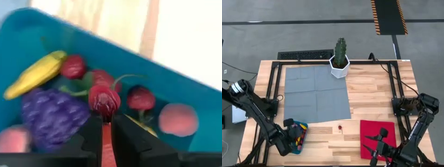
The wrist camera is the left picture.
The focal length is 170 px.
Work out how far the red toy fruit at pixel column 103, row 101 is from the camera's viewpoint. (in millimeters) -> ~112 mm
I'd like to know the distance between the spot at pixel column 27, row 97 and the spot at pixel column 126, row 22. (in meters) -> ~0.119 m
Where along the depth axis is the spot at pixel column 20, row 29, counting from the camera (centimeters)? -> ~11.1 cm
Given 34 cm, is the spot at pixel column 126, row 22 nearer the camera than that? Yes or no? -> Yes
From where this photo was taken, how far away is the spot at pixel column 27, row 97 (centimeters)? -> ~13.1 cm
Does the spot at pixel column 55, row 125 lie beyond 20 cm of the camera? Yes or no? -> No
